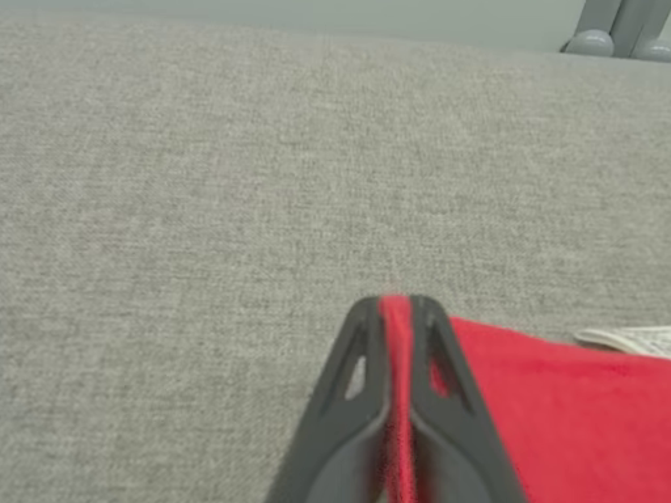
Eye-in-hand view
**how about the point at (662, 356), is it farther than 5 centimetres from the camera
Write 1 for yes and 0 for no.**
1

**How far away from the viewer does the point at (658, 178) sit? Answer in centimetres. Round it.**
Close to 18 centimetres.

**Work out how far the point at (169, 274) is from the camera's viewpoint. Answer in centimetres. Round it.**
It's roughly 15 centimetres from the lens.

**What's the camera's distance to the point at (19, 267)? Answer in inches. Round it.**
Depth: 6 inches.

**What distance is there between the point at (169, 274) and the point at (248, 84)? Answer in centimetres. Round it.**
8 centimetres or so.

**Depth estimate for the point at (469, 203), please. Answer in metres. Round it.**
Maybe 0.17 metres.

